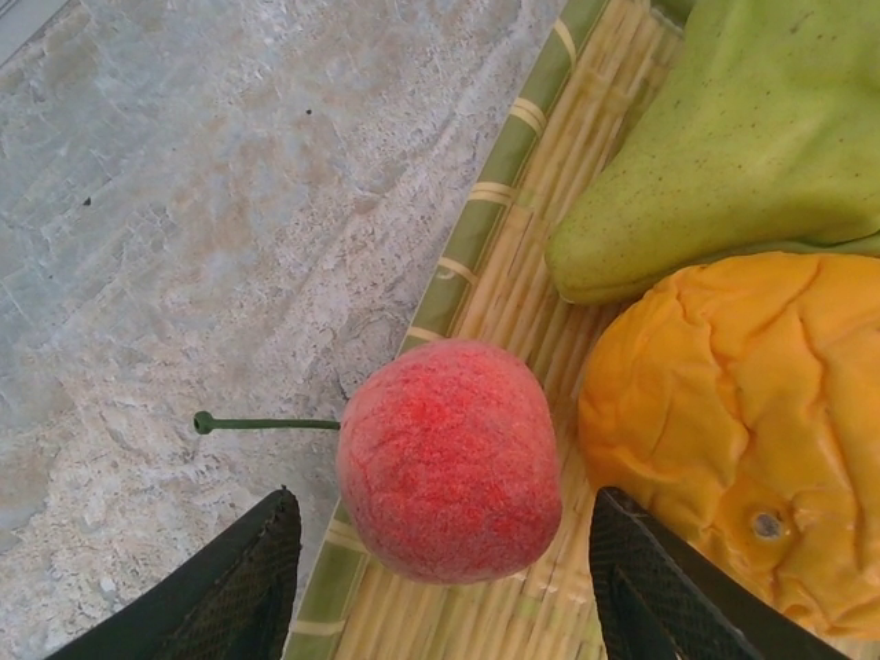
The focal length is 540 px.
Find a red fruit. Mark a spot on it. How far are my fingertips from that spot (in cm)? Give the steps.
Where the fingertips would meet: at (445, 518), depth ≈ 9.6 cm
Red fruit: at (447, 461), depth ≈ 7.7 cm
Ahead = object depth − fingertip depth = 7.7 − 9.6 = -1.9 cm
Right of the fingertips ≈ 0.0 cm
Down from the fingertips ≈ -1.5 cm
Total distance = √(ahead² + right² + down²) = √((-1.9)² + 0.0² + (-1.5)²) = 2.4 cm
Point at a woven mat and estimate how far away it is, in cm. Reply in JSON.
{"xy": [509, 234], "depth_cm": 12.3}
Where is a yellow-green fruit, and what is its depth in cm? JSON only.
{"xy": [743, 151], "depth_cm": 8.8}
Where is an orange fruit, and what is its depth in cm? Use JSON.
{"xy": [743, 440], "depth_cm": 7.6}
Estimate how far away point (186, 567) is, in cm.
6.7
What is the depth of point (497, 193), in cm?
12.1
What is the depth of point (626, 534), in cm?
7.8
